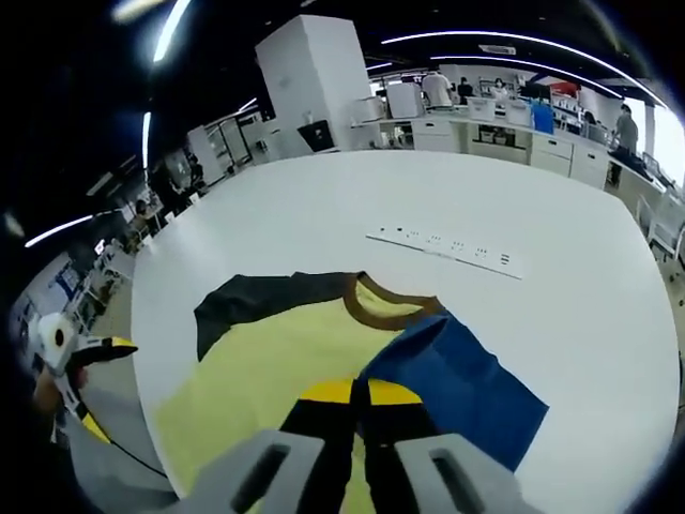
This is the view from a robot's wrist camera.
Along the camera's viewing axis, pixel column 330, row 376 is 238 mm out.
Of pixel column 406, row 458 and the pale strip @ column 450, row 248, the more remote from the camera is the pale strip @ column 450, row 248.
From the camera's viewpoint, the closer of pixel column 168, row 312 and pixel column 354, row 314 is pixel column 354, row 314.
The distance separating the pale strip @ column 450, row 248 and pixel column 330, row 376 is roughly 271 mm.
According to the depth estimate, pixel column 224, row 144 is 4824 mm from the camera.
